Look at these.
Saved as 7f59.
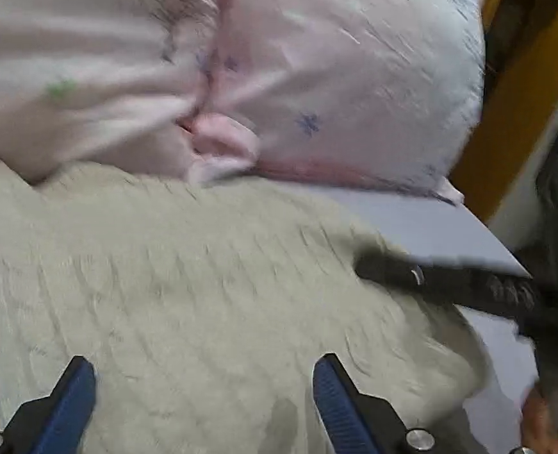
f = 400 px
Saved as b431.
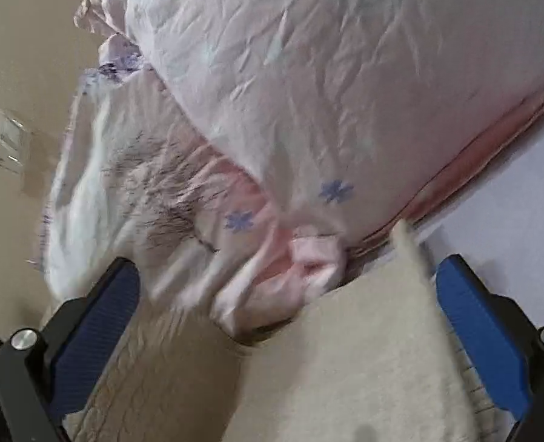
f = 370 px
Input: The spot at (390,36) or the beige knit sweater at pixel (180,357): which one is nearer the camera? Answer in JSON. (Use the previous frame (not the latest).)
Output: {"result": "beige knit sweater at pixel (180,357)"}
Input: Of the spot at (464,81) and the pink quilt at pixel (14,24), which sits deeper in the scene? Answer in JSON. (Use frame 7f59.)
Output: {"result": "spot at (464,81)"}
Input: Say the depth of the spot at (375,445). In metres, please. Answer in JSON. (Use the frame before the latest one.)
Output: {"result_m": 0.075}
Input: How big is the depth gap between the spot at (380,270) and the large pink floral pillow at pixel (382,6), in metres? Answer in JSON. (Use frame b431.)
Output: {"result_m": 0.125}
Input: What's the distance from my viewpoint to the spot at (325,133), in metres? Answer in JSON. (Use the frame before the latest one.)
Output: {"result_m": 0.424}
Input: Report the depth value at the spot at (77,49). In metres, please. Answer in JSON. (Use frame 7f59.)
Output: {"result_m": 0.230}
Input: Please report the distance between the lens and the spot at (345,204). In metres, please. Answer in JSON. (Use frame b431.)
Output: {"result_m": 0.277}
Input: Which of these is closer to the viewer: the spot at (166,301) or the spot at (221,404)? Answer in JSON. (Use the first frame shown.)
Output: {"result": "spot at (221,404)"}
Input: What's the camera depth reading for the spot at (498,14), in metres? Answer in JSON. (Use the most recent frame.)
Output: {"result_m": 0.151}
